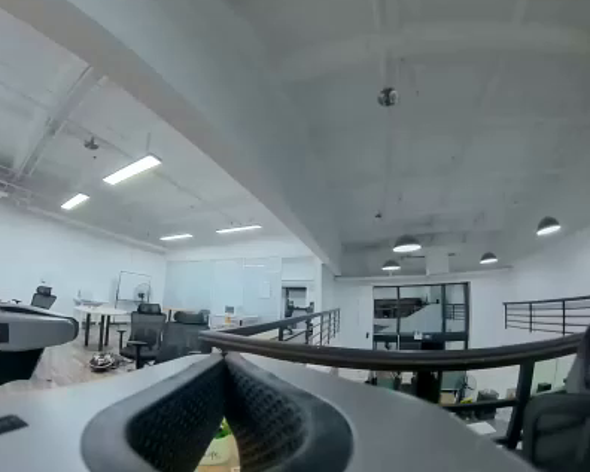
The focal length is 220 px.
Could you work out the distance between the spot at pixel (106, 340) and the spot at pixel (60, 374), in feet?
Answer: My estimate is 4.8 feet.
Can you measure the spot at pixel (91, 362) to the spot at pixel (319, 280), in feet?
Answer: Looks like 15.1 feet.
What's the as-the-crow-flies distance from the spot at pixel (78, 76) to the spot at pixel (228, 160), in feet?
Answer: Roughly 6.7 feet in a straight line.
Give me the difference in range between the spot at pixel (319, 280) and the spot at pixel (78, 76), the first being farther. Report lengths in feet.
Answer: My estimate is 12.7 feet.
what is distance of the spot at pixel (60, 374) to the camera
Report lengths in feet.
Answer: The depth is 4.8 feet.
